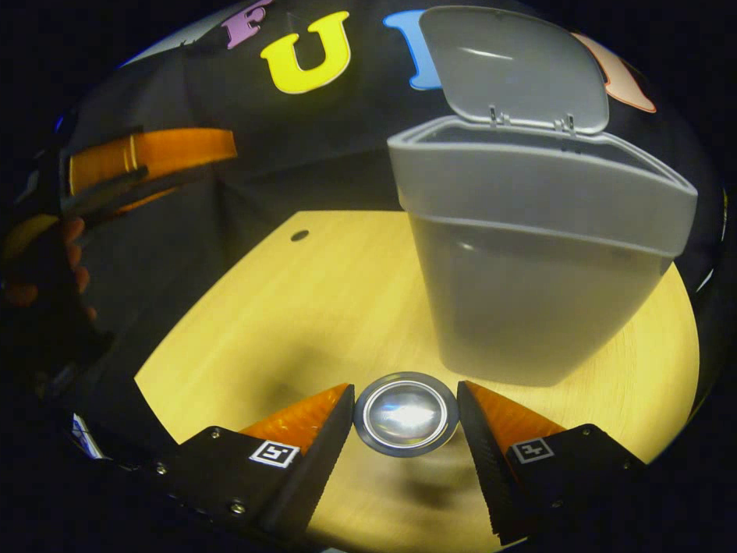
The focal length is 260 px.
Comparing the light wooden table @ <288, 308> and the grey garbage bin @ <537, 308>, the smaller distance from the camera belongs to the grey garbage bin.
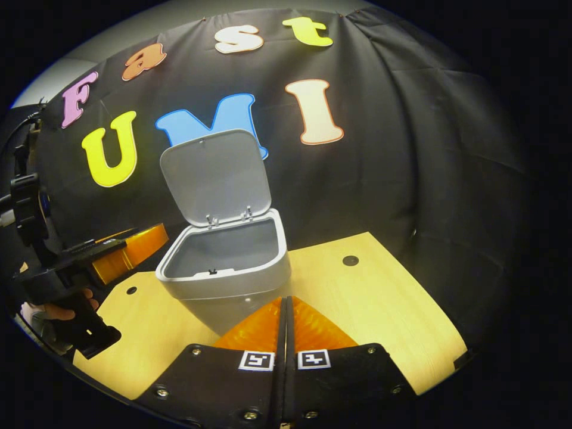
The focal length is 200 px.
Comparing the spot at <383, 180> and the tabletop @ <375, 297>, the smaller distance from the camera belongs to the tabletop @ <375, 297>.
